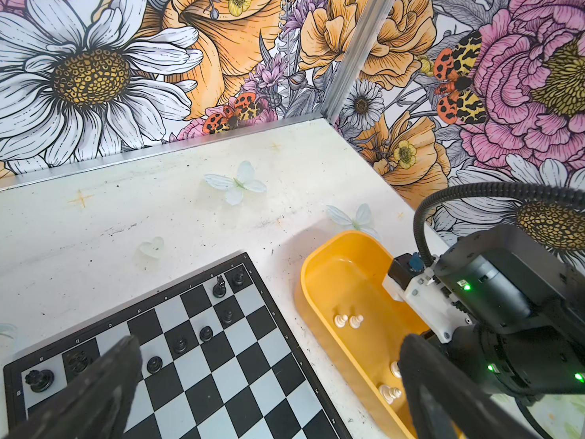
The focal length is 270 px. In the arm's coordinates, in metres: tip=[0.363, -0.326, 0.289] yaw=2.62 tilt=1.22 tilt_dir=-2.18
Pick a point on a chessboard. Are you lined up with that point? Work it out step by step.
Chessboard: pixel (230, 387)
Spot straight below the gripper: (209, 425)
Error right in the image ≈ 0.019 m
Error up in the image ≈ 0.032 m
Image right, in the arm's axes = (cos(yaw), sin(yaw)) = (cos(2.62), sin(2.62)) = (-0.867, 0.498)
Image up, in the arm's axes = (-sin(yaw), cos(yaw)) = (-0.498, -0.867)
Move = error right × image right + error up × image up = 0.019 × (-0.867, 0.498) + 0.032 × (-0.498, -0.867) = (-0.032, -0.018) m
Target = tip + move = (0.363, -0.326) + (-0.032, -0.018) = (0.331, -0.344) m
Length of the move = √((-0.032)² + (-0.018)²) = 0.037 m
Lined up (within 0.02 m)? 0.037 ≥ 0.02, so no
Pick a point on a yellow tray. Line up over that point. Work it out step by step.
Yellow tray: pixel (346, 269)
Spot straight below the gripper: (209, 425)
Error right in the image ≈ 0.201 m
Error up in the image ≈ 0.198 m
Image right, in the arm's axes = (cos(yaw), sin(yaw)) = (cos(2.62), sin(2.62)) = (-0.867, 0.498)
Image up, in the arm's axes = (-sin(yaw), cos(yaw)) = (-0.498, -0.867)
Move = error right × image right + error up × image up = 0.201 × (-0.867, 0.498) + 0.198 × (-0.498, -0.867) = (-0.273, -0.072) m
Target = tip + move = (0.363, -0.326) + (-0.273, -0.072) = (0.090, -0.398) m
Length of the move = √((-0.273)² + (-0.072)²) = 0.282 m
Lined up before the move (within 0.02 m)? 0.282 ≥ 0.02, so no
